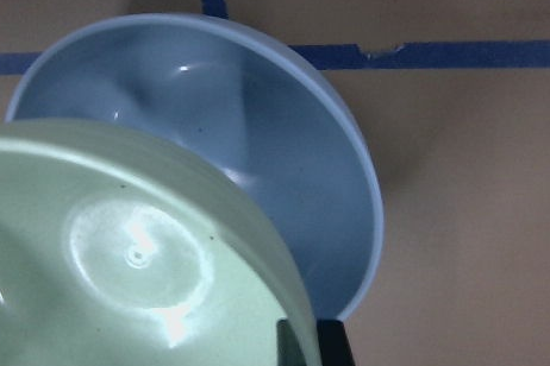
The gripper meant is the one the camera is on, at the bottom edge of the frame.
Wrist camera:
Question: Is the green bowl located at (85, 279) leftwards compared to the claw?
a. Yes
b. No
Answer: a

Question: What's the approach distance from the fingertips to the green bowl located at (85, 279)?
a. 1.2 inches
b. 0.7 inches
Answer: a

